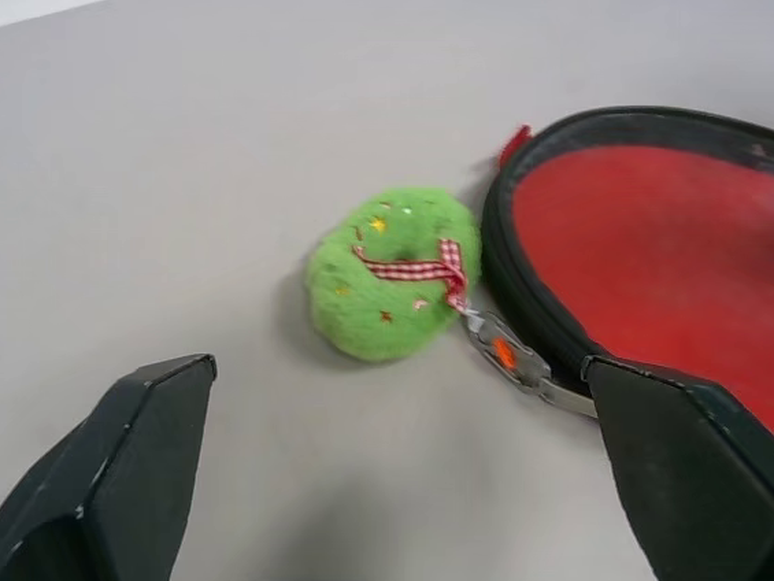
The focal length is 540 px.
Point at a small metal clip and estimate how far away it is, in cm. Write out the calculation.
Pixel: (517, 362)
Edges: (463, 313), (574, 411)
Apparent span = √((574 - 463)² + (411 - 313)²) = 148 px
Real span ≈ 4.9 cm
Distance from the camera = focal length · real span / apparent span = 540 · 4.9 / 148 = 17.9 cm
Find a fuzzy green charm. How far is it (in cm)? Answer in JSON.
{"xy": [377, 318], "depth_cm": 16.9}
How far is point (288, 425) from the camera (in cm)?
16.2
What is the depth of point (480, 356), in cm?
18.7
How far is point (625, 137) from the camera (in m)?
0.25
